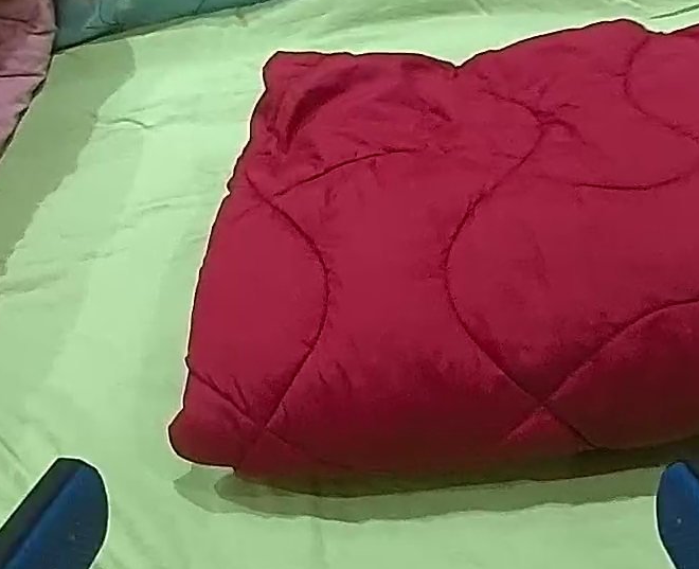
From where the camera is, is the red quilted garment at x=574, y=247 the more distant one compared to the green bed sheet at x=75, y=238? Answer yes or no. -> no
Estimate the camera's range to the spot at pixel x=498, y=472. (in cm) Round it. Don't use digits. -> thirty-three centimetres
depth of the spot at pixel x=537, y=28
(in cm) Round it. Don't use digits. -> sixty-two centimetres
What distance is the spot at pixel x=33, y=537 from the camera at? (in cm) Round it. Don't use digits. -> nine centimetres
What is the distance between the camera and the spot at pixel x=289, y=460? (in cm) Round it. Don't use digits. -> thirty-one centimetres
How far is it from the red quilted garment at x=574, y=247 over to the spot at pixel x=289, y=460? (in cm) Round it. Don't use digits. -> seventeen centimetres
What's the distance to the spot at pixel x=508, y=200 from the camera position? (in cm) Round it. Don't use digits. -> thirty-three centimetres
